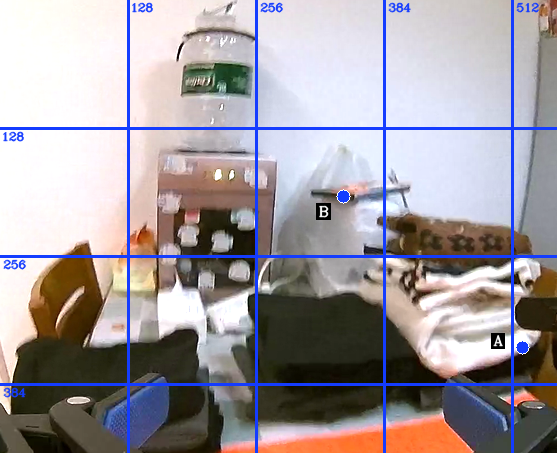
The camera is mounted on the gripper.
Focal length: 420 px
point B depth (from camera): 866 mm
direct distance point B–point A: 462 mm
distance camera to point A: 586 mm
